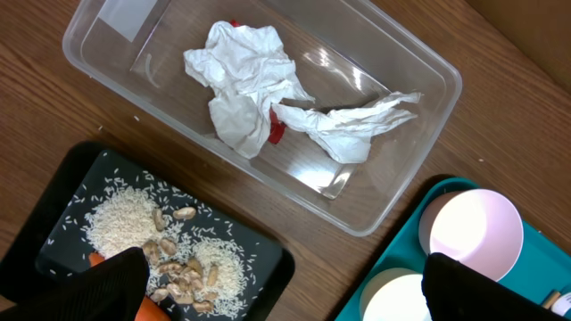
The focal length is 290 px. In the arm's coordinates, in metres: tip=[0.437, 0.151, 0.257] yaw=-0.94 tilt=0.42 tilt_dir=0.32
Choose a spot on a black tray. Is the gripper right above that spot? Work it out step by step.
Black tray: at (48, 249)
Going straight down, the gripper lands at: (256, 176)
Error right in the image ≈ -0.238 m
Error up in the image ≈ -0.084 m
Image right, in the arm's axes = (cos(yaw), sin(yaw)) = (cos(-0.94), sin(-0.94)) = (0.590, -0.808)
Image up, in the arm's axes = (-sin(yaw), cos(yaw)) = (0.808, 0.590)
Move = error right * image right + error up * image up = -0.238 * (0.590, -0.808) + (-0.084) * (0.808, 0.590) = (-0.208, 0.143) m
Goal = tip + move = (0.437, 0.151) + (-0.208, 0.143) = (0.229, 0.294) m
Length of the move = sqrt((-0.208)^2 + 0.143^2) = 0.252 m
Lined up (within 0.02 m)? 0.252 >= 0.02, so no
